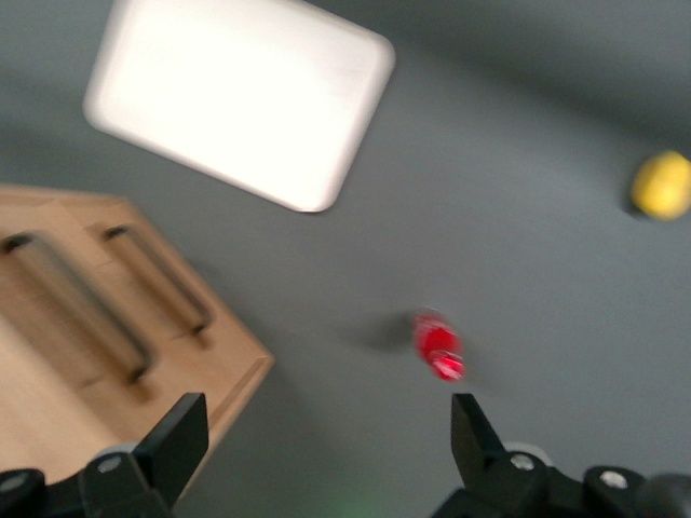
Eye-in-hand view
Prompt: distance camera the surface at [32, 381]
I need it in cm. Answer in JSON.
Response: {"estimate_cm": 29.9}

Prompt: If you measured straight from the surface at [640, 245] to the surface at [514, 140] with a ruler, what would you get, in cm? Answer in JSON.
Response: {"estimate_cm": 24.7}

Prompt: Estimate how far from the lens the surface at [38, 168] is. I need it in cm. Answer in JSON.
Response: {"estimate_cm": 62.7}

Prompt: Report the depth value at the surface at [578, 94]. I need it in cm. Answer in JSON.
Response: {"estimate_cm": 59.1}

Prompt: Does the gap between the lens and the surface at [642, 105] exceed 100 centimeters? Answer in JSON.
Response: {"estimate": false}

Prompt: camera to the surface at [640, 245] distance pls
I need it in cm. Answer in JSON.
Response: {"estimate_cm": 61.4}

